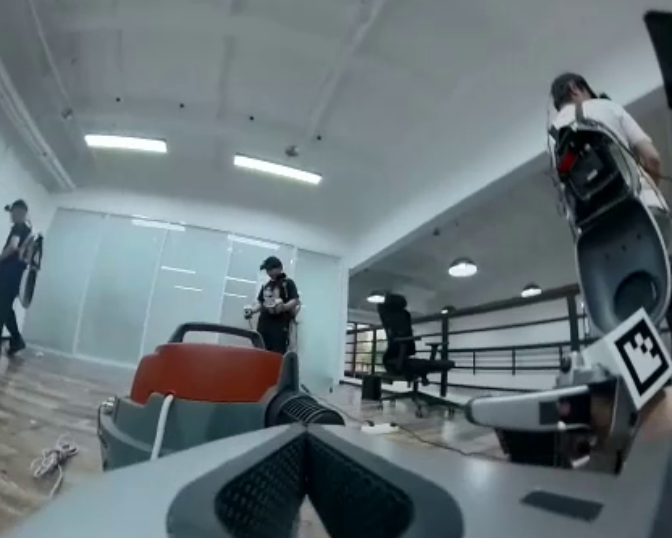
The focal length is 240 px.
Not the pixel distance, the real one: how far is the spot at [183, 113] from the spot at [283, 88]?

162 centimeters.

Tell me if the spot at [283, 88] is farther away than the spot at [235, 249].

No.

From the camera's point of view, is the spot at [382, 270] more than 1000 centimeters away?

No.

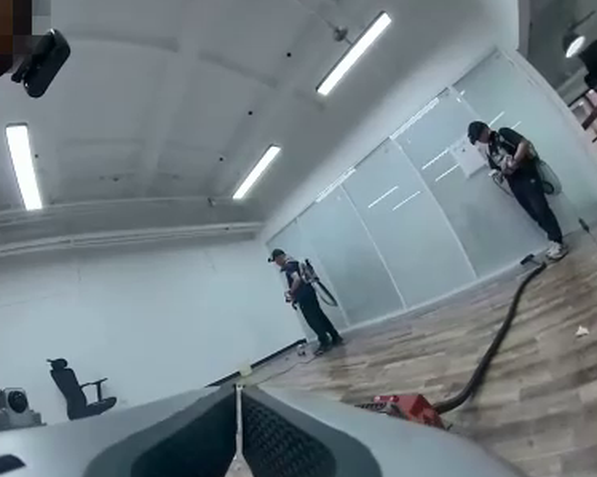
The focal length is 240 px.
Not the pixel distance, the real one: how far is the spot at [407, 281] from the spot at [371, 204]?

132 centimeters.

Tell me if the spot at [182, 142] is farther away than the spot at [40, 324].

Yes.

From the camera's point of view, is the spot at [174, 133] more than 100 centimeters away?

Yes.

